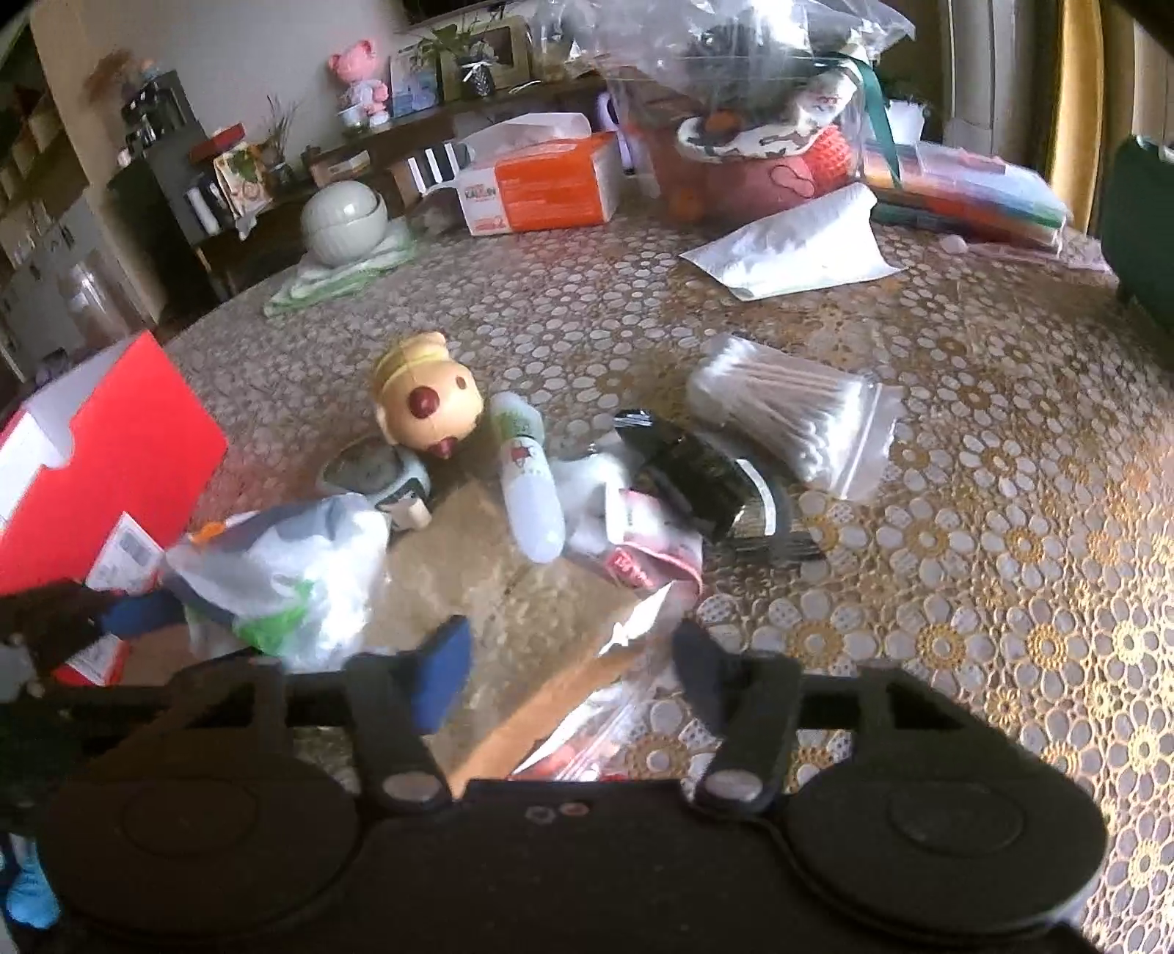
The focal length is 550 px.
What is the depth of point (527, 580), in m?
0.169
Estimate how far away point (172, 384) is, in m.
0.278
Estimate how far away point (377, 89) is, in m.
1.492
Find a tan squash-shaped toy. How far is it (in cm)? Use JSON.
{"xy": [425, 395], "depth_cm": 21.5}
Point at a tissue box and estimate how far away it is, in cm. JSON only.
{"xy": [540, 170], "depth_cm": 39.2}
